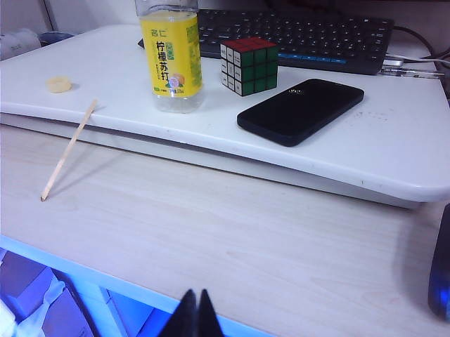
Centering the tool tip on the stick calls for a sideways translation of 174 mm to the left.
Centering the tool tip on the yellow-labelled plastic bottle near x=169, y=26 calls for a sideways translation of 59 mm to the left.
Centering the tool tip on the dark mouse near x=439, y=274 calls for a sideways translation of 152 mm to the right.
In the pointing direction, the distance still to close between the jaws and the dark mouse near x=439, y=274 is 90 mm.
From the viewpoint of this photo, the stick is 412 mm away.
In the eye-in-hand camera, the up/down gap between the gripper's aim and the yellow-labelled plastic bottle is 32 mm up.
Measured along the approach axis, the fingertips are short of the yellow-labelled plastic bottle by 300 mm.
